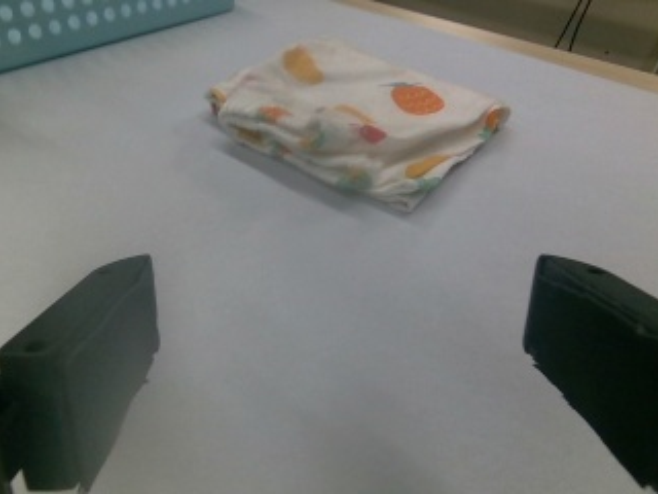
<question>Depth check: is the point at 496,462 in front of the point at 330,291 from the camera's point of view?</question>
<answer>yes</answer>
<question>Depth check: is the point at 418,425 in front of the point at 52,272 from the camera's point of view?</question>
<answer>yes</answer>
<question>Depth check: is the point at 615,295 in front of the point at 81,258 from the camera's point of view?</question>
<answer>yes</answer>
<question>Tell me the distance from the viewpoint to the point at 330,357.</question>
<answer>Close to 161 millimeters.</answer>
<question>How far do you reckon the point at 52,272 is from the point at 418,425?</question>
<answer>I'd say 156 millimeters.</answer>
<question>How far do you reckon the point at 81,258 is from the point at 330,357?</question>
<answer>Somewhere around 117 millimeters.</answer>
